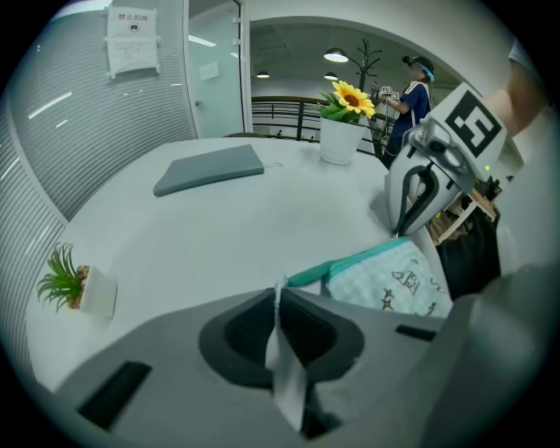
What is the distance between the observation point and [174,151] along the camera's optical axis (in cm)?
38.2

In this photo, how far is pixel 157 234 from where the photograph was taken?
14.4 centimetres

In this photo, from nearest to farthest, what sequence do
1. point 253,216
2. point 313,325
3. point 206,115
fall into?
point 313,325 < point 253,216 < point 206,115

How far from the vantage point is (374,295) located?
97 mm

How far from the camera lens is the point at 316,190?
0.695ft

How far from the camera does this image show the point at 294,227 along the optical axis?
0.518 feet

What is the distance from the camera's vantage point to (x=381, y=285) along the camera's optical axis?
0.330 feet

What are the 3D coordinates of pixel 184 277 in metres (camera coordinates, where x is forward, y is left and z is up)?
(0.112, 0.096, -0.055)

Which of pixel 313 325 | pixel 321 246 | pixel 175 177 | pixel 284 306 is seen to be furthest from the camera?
pixel 175 177

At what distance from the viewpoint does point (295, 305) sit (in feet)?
0.27

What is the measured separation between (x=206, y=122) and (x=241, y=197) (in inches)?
91.84

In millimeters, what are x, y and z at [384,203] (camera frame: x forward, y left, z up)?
(197, -188, 37)

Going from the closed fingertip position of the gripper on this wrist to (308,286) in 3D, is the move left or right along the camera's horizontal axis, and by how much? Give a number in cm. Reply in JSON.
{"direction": "right", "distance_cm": 2.2}

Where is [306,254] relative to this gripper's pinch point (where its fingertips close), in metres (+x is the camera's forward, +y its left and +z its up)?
(0.025, -0.021, 0.022)

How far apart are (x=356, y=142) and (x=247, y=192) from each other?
0.26m

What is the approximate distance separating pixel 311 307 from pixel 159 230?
0.21 m

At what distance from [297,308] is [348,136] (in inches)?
11.99

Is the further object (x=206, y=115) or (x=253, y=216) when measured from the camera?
(x=206, y=115)

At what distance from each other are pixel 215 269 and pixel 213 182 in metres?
0.17

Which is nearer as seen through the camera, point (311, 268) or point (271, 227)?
point (311, 268)

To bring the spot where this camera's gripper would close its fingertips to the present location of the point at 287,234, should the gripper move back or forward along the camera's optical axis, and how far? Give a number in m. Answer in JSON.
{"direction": "forward", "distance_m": 0.041}

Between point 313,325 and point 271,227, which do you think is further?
point 271,227

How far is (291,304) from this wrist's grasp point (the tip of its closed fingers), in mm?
25

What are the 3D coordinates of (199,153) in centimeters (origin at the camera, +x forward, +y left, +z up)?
(33.7, 24.3, 21.4)

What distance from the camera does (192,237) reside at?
14.4 centimetres

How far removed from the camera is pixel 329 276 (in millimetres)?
118

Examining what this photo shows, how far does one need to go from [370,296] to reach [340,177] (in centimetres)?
22.5
